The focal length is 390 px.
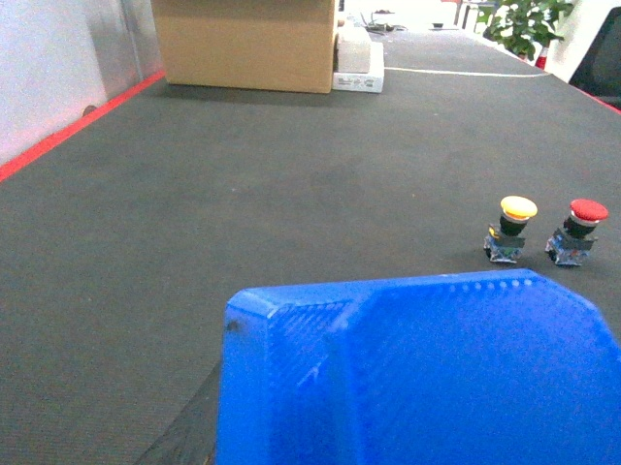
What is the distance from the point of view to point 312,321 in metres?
0.076

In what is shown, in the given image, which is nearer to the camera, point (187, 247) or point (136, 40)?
point (187, 247)

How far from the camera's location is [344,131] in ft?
2.781

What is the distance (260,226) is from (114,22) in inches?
31.90

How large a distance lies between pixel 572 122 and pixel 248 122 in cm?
78.0

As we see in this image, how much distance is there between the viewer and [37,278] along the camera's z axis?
0.441 metres

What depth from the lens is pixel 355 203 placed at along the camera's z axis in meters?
0.595

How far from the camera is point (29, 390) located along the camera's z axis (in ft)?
1.086

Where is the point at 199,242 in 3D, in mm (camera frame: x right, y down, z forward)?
(-156, 0, 506)

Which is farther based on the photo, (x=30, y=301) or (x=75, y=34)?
(x=75, y=34)

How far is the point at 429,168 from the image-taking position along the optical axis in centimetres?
71.4

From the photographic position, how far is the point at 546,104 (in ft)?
3.539

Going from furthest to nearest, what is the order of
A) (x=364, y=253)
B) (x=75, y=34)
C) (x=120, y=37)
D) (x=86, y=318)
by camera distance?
(x=120, y=37) → (x=75, y=34) → (x=364, y=253) → (x=86, y=318)

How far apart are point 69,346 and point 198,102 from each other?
75.3cm

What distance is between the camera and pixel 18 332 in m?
0.379

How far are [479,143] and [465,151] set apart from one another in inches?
2.34

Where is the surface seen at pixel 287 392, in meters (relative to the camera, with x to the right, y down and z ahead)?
(-0.005, 0.025, 0.065)

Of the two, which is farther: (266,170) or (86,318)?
(266,170)

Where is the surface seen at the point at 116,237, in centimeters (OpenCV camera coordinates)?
(-26.5, -0.7, 50.9)

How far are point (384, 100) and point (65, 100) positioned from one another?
74.3 cm

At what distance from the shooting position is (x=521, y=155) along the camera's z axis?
0.780 meters

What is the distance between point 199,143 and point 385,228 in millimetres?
432

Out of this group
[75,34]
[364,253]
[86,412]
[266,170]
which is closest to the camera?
[86,412]
